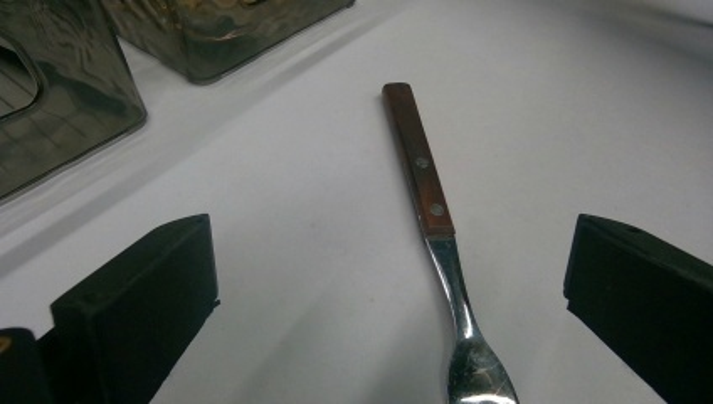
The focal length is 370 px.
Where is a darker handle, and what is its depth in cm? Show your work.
Pixel: (402, 110)
Edge pixels: (402, 164), (431, 156)
Apparent span = sqrt((431 - 402)^2 + (164 - 156)^2) = 30 px
Physical span: about 1.4 cm
Distance = focal length * physical span / apparent span = 370 * 1.4 / 30 = 17.3 cm
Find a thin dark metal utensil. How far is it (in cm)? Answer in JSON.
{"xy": [478, 381], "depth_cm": 11.9}
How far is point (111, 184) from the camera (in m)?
0.155
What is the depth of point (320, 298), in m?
0.135
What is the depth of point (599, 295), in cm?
7.8
